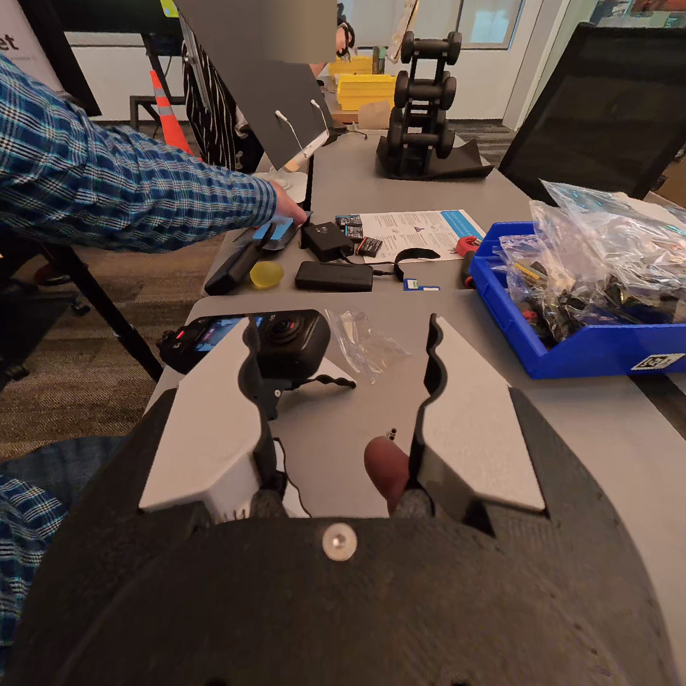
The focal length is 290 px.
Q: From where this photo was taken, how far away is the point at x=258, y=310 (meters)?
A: About 0.432 meters.
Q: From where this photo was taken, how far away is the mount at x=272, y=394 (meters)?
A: About 0.230 meters.
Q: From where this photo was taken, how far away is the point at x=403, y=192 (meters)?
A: About 0.781 meters.
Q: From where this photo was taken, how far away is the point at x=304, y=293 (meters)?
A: About 0.488 meters.
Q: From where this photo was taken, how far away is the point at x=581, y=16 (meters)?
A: About 3.245 meters.
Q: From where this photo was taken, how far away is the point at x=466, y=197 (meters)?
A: About 0.761 meters.
